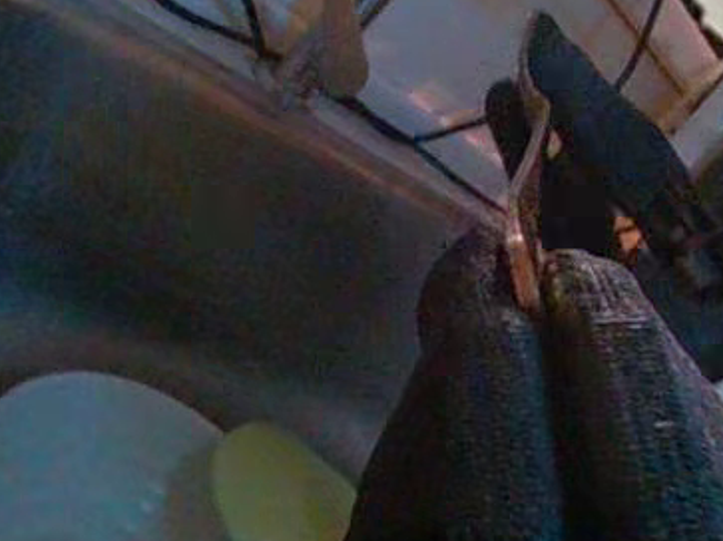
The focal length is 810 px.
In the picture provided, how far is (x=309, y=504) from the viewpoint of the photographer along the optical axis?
0.404 metres

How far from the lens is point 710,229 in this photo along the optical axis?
0.637ft

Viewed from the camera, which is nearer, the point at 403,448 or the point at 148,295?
the point at 403,448

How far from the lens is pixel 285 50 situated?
0.507m

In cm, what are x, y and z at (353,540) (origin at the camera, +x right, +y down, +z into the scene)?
(0.0, 2.2, 6.6)

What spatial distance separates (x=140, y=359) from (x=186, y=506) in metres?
0.108

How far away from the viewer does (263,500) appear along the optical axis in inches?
15.17

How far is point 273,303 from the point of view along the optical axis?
519mm

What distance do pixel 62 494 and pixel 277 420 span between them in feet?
0.655

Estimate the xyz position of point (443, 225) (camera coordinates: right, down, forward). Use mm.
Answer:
(56, -30, 547)

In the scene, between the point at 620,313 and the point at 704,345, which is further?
the point at 704,345

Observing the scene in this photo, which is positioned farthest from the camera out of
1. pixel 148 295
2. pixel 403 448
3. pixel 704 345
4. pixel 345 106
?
pixel 345 106

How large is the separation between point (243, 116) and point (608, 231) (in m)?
0.270

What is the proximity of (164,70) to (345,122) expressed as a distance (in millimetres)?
174

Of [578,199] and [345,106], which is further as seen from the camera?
[345,106]

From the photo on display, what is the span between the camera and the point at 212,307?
0.494 meters

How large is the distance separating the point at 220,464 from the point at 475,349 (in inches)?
13.24

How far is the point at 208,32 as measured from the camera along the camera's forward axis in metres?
0.478

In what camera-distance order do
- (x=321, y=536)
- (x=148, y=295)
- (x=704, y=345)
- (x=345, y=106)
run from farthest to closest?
(x=345, y=106) > (x=148, y=295) > (x=321, y=536) > (x=704, y=345)

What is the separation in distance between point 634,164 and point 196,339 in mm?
346

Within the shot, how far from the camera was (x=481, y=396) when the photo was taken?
65 mm

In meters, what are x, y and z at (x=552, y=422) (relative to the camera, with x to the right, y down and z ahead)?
(0.016, 0.013, 0.066)

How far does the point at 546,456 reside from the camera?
0.062m
